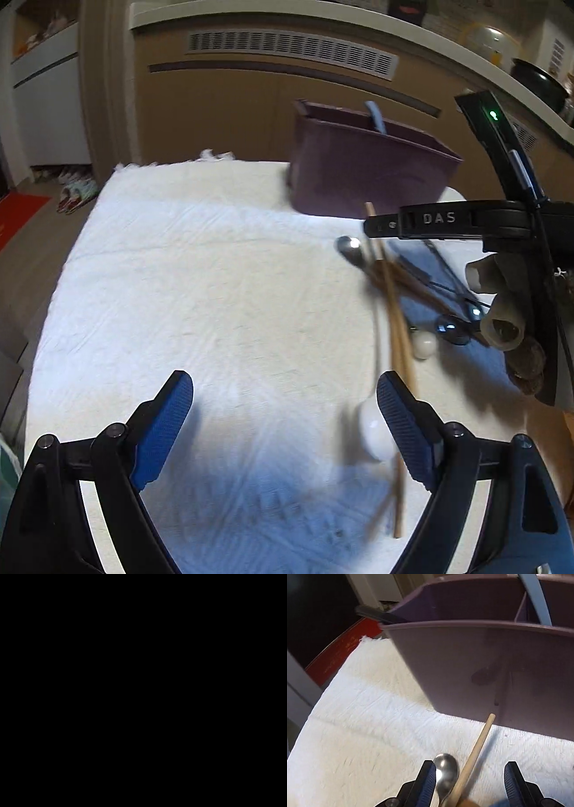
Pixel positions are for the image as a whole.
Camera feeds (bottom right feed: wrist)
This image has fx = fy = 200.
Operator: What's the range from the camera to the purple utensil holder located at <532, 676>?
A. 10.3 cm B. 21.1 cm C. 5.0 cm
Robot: A. 10.3 cm
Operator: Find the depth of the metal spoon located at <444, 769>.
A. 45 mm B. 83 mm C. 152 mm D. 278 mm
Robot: C. 152 mm
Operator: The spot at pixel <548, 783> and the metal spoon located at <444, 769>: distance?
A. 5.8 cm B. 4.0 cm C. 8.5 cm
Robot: C. 8.5 cm
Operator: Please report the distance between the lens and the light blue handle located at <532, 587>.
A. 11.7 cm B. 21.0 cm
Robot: A. 11.7 cm
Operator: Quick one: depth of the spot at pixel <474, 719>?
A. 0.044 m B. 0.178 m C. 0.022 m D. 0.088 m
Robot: B. 0.178 m
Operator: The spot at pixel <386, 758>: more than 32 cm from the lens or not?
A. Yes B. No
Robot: B. No
